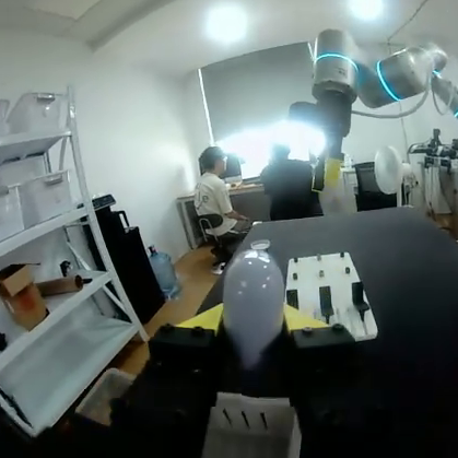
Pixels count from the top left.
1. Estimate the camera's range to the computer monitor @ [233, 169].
Approximately 287 cm
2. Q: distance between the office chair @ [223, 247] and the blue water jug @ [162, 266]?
Approximately 60 cm
